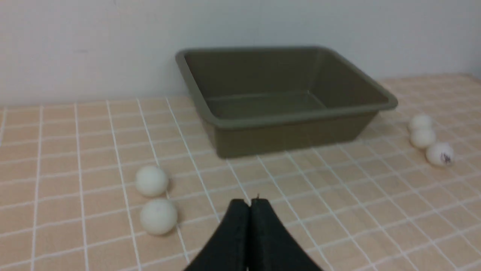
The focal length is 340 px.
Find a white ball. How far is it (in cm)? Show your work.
Position in the image: (159, 211)
Endpoints: (140, 218), (177, 214)
Apparent size = √((177 − 140)² + (218 − 214)²) = 37 px
Physical size ≈ 3.8 cm
Distance = focal length × physical size / apparent size = 340 × 3.8 / 37 = 34.9 cm
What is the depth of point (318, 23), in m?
0.636
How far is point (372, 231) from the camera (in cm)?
41.9
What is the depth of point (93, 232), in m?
0.366
